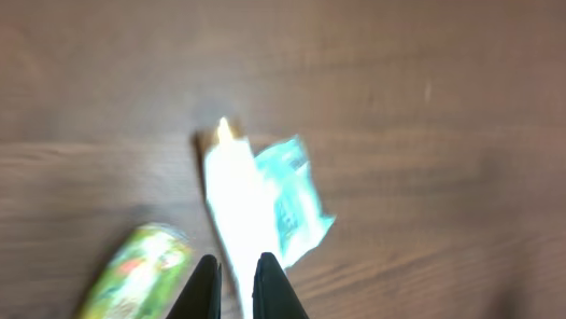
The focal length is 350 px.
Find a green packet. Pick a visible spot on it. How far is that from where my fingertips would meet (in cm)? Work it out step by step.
Where the fingertips would meet: at (227, 272), depth ~ 9.5 cm
Green packet: at (128, 297), depth ~ 33.1 cm
Ahead = object depth - fingertip depth = 33.1 - 9.5 = 23.6 cm
Right of the fingertips ~ -9.7 cm
Down from the fingertips ~ 10.8 cm
Distance = sqrt(ahead**2 + right**2 + down**2) = sqrt(23.6**2 + (-9.7)**2 + 10.8**2) = 27.7 cm
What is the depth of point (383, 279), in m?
0.442
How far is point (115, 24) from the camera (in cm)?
39.7
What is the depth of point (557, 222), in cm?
53.3
